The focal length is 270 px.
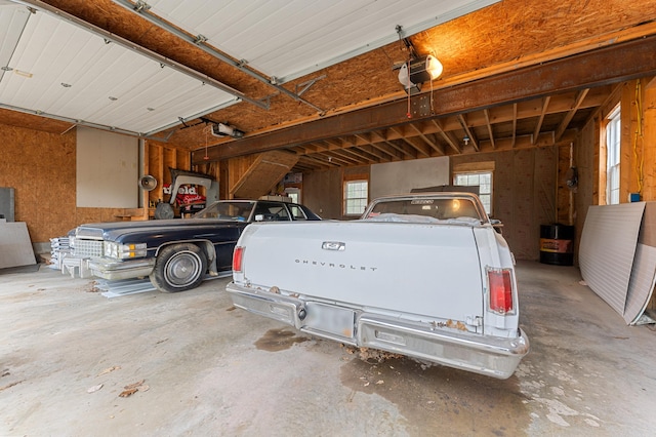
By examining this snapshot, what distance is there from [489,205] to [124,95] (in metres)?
9.38

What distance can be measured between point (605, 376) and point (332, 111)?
17.1 feet

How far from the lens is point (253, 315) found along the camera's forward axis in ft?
10.3

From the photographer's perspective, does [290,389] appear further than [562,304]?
No

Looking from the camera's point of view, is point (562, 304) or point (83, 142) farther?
point (83, 142)

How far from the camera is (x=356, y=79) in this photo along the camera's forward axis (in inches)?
164

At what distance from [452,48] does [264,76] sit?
8.37 ft

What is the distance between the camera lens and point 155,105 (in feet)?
16.1

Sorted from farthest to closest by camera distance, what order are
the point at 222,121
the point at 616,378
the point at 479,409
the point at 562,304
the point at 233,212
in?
the point at 222,121 → the point at 233,212 → the point at 562,304 → the point at 616,378 → the point at 479,409

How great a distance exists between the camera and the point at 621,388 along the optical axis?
1867 mm

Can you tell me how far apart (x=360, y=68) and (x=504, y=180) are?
647 cm

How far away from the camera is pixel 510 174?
26.1 ft

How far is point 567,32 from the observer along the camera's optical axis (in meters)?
3.04

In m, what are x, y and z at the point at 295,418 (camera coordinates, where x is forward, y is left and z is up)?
(1.54, 0.19, -1.15)

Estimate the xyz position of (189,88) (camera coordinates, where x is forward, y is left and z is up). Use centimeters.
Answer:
(421, 218, 204)

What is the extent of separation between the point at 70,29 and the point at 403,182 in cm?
879

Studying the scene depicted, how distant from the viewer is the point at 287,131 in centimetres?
639

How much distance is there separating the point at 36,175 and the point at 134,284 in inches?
188

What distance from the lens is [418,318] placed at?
1617 millimetres

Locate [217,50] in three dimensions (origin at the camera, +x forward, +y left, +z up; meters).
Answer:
(3.33, 1.37, 2.08)

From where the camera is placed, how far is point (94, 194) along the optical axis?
7121 mm

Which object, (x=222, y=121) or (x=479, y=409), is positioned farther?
(x=222, y=121)

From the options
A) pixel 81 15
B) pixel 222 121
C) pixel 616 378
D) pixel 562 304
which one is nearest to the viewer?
pixel 616 378
